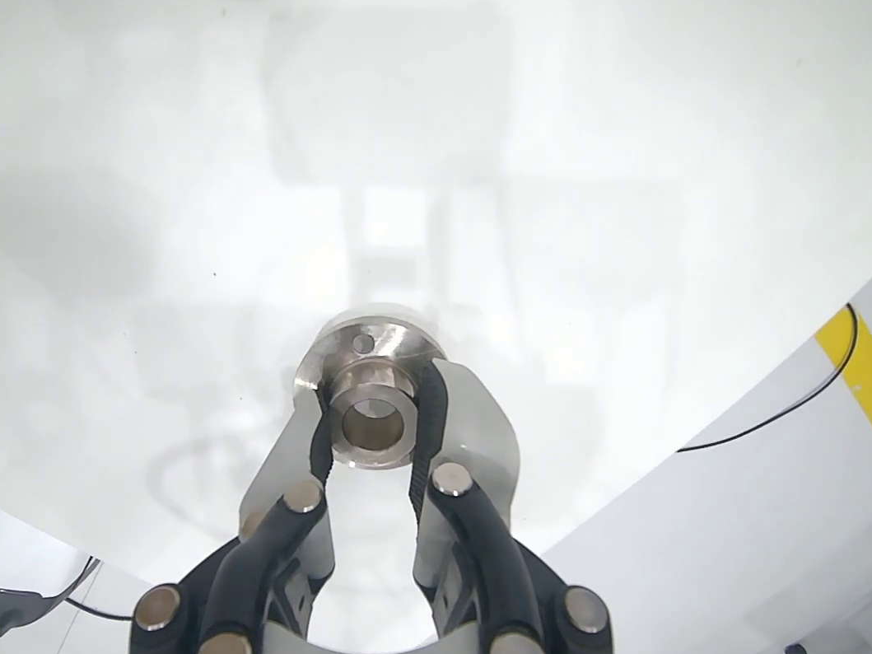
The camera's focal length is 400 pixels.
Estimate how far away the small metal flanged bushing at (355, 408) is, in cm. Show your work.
True size: about 5.0 cm
Edges: (339, 460), (386, 316)
Size in the image = sqrt((386 - 339)^2 + (460 - 316)^2) = 151 px
Distance from the camera = focal length * true size / size in the image = 400 * 5.0 / 151 = 13.2 cm
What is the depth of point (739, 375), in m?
0.14
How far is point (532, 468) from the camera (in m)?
0.17
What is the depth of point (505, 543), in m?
0.07
